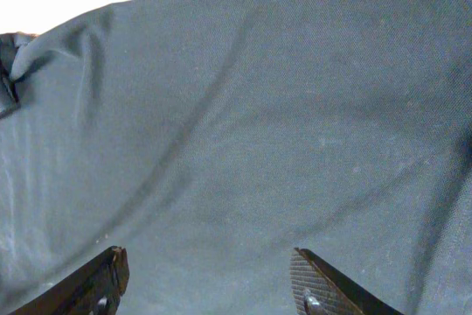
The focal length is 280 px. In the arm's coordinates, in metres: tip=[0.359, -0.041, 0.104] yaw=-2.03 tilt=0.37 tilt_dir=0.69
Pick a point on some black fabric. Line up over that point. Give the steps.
Black fabric: at (222, 132)
Going straight down, the gripper lands at: (265, 163)
Error right in the image ≈ -0.032 m
Error up in the image ≈ 0.020 m
Image right, in the arm's axes = (cos(yaw), sin(yaw)) = (cos(-2.03), sin(-2.03)) = (-0.443, -0.896)
Image up, in the arm's axes = (-sin(yaw), cos(yaw)) = (0.896, -0.443)
Move = error right × image right + error up × image up = -0.032 × (-0.443, -0.896) + 0.020 × (0.896, -0.443) = (0.032, 0.020) m
Target = tip + move = (0.359, -0.041) + (0.032, 0.020) = (0.391, -0.021) m
Length of the move = √(0.032² + 0.020²) = 0.038 m
Already lined up (within 0.02 m)? 0.038 ≥ 0.02, so no
